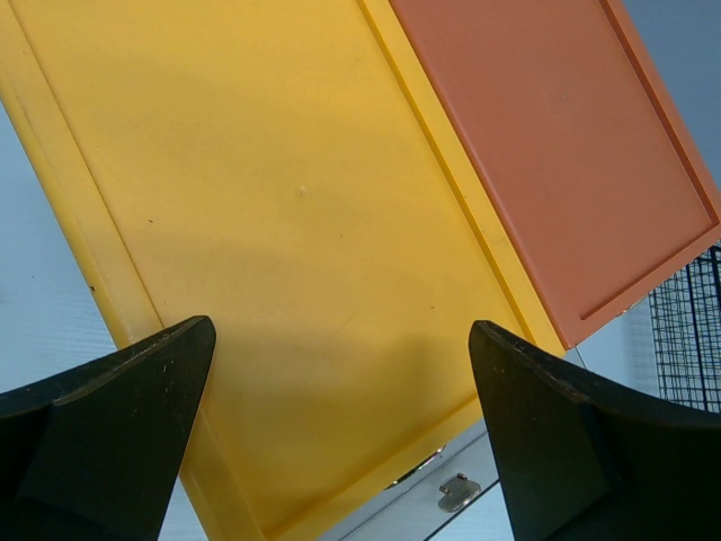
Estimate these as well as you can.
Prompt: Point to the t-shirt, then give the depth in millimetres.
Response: no t-shirt in view

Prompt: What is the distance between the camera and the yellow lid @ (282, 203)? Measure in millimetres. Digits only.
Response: 164

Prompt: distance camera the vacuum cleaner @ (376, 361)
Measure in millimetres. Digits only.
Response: can't see any vacuum cleaner

